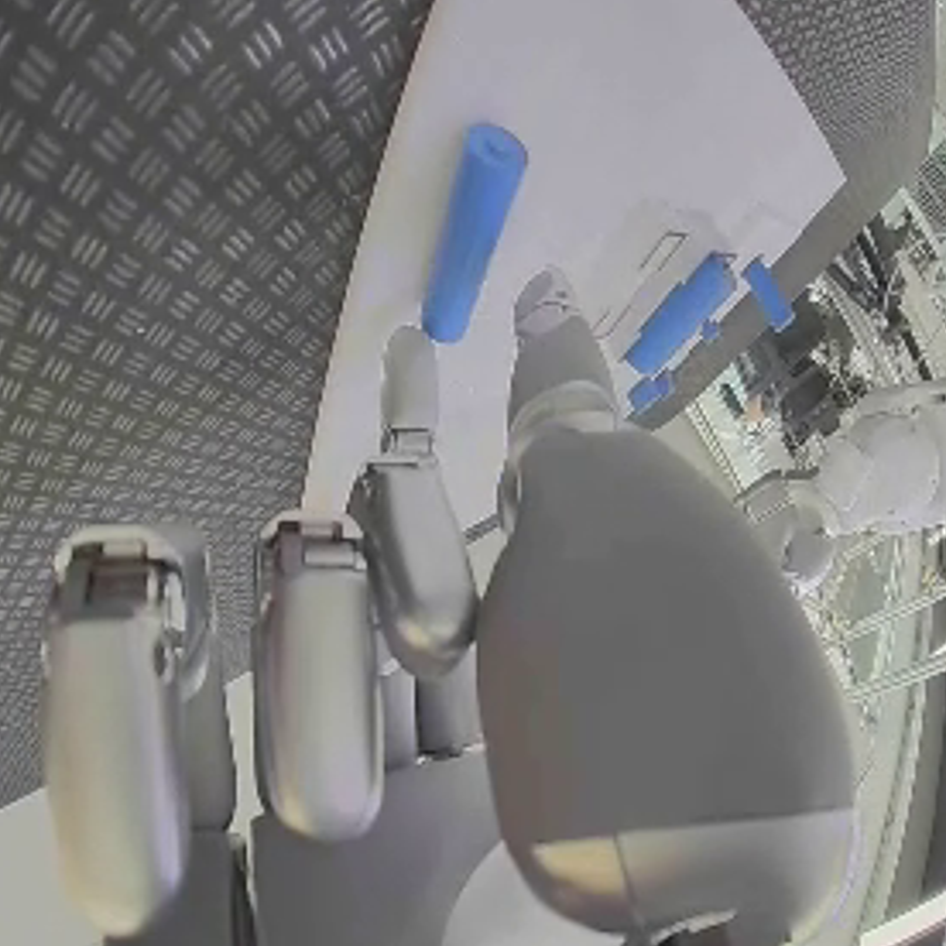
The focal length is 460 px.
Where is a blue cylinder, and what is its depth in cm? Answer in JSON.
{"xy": [711, 279], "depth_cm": 18.4}
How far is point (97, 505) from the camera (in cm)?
11.6
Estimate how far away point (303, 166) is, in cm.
8.4
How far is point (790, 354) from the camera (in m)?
1.56
